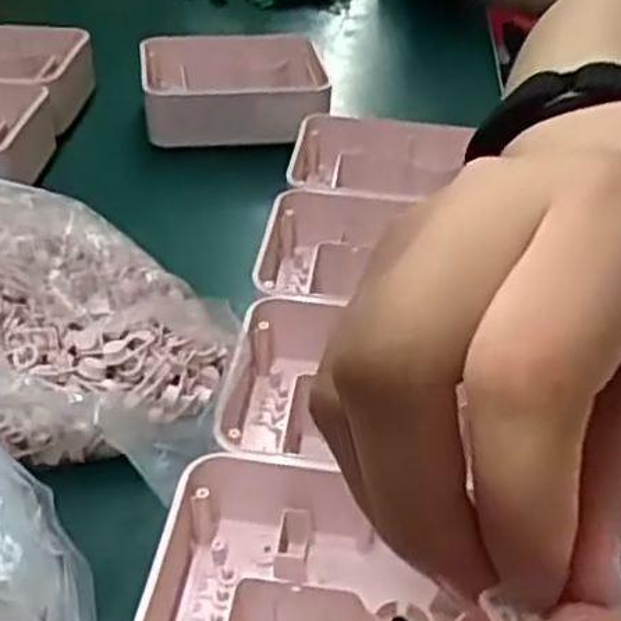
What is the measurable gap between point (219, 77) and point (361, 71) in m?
0.251

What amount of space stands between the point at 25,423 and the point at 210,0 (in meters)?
0.575

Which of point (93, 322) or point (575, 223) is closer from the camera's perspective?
point (575, 223)

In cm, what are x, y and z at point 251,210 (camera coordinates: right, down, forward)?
(-4.1, -6.9, 56.9)

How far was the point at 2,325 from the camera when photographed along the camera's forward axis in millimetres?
376

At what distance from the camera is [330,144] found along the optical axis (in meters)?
0.523

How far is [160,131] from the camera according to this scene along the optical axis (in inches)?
21.12

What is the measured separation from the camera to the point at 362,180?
0.485m

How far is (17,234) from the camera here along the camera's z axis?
39.5 centimetres

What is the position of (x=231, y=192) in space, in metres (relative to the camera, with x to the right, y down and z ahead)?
(-0.054, -0.081, 0.568)

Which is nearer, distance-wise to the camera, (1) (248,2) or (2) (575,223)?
(2) (575,223)

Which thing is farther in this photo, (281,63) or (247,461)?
(281,63)

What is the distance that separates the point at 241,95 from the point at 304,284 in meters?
0.167

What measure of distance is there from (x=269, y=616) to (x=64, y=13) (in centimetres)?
74.1

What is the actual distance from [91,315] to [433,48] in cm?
53.6

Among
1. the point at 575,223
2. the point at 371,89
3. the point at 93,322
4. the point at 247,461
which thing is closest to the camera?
the point at 575,223

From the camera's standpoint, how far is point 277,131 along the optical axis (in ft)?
1.831

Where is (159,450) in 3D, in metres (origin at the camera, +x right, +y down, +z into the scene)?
(-0.056, 0.052, 0.301)

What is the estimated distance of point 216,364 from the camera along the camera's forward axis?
14.84 inches

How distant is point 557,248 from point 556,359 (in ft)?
0.081

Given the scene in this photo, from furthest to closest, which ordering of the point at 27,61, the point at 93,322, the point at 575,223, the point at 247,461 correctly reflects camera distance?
the point at 27,61 > the point at 93,322 > the point at 247,461 > the point at 575,223

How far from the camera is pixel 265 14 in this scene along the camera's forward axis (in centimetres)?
78.4

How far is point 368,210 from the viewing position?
0.449m
